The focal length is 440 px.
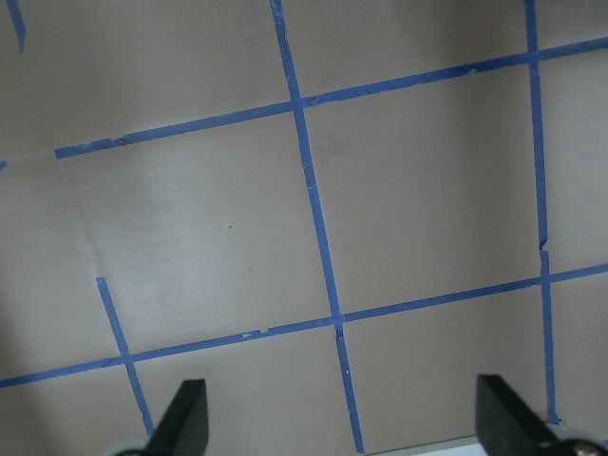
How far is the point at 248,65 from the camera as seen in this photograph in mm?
427

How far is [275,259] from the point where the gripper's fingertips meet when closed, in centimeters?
32.4

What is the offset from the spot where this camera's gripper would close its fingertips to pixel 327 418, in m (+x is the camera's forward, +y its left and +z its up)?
(0.375, -0.014, -0.173)

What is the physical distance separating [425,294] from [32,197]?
0.431 metres

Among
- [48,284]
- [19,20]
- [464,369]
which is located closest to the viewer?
[19,20]

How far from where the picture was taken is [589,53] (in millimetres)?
431

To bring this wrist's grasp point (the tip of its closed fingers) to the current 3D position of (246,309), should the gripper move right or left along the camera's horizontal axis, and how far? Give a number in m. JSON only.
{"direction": "left", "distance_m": 0.078}

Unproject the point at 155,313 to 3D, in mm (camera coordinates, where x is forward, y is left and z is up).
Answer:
(493, 168, -95)

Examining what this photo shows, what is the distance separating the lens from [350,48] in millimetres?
425

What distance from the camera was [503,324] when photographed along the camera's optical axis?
1.664 feet

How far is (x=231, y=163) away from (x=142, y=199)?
101 mm

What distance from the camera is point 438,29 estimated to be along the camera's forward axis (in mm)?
422

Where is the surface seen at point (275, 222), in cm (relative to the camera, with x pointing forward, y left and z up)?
(46.9, 3.3, 0.6)

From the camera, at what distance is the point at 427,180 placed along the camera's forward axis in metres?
0.460

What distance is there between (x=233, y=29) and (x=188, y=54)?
4.9cm

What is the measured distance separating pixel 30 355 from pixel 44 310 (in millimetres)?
62

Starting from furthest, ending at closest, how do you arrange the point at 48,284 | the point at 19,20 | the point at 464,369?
the point at 464,369 > the point at 48,284 > the point at 19,20

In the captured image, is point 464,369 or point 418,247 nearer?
point 418,247

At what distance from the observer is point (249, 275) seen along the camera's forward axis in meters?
0.483

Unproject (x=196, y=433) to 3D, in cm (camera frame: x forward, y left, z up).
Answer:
(13.1, 3.3, -6.1)

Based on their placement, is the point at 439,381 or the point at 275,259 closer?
the point at 275,259

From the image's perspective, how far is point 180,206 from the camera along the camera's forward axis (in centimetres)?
46.2

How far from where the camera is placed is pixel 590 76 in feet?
1.432

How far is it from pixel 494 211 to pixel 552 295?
126 mm

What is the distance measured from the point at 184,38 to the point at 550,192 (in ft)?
1.322

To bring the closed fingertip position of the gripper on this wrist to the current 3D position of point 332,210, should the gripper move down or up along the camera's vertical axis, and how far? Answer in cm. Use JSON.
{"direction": "up", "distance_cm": 7.6}

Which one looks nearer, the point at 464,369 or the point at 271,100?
the point at 271,100
